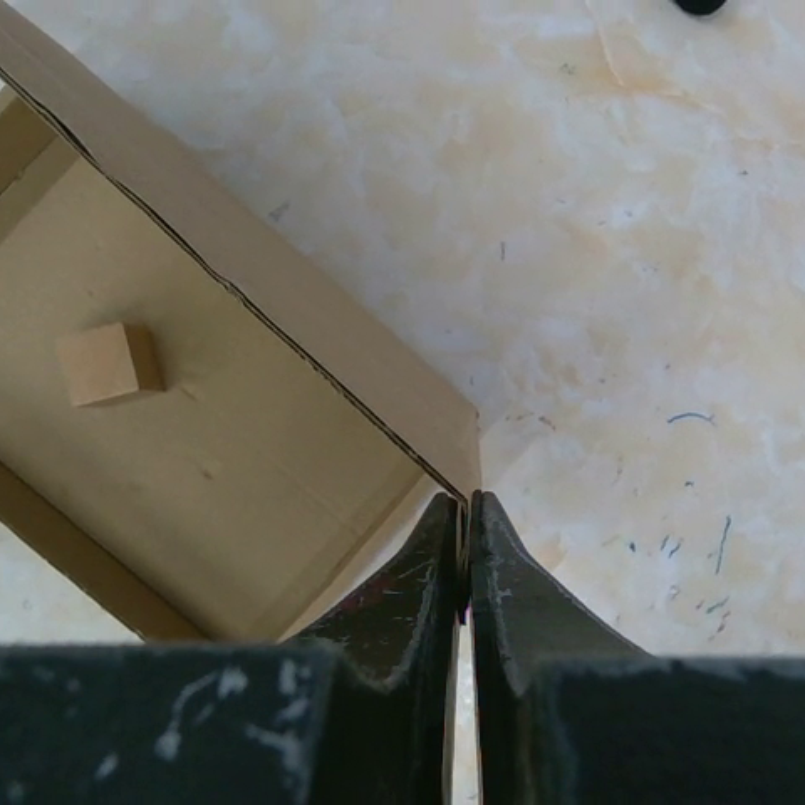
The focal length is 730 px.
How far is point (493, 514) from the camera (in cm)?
12.9
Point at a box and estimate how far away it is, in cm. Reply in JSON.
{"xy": [207, 495], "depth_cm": 28.0}
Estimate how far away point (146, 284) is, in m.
0.280
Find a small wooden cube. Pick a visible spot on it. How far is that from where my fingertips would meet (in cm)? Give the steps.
Where the fingertips would meet: pixel (467, 507), depth ≈ 14.9 cm
Small wooden cube: pixel (108, 353), depth ≈ 25.8 cm
Forward = object depth − fingertip depth = 25.8 − 14.9 = 10.9 cm
Right of the fingertips ≈ -13.2 cm
Down from the fingertips ≈ -4.0 cm
Distance = √(forward² + right² + down²) = √(10.9² + (-13.2)² + (-4.0)²) = 17.6 cm
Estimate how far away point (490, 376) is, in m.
0.295
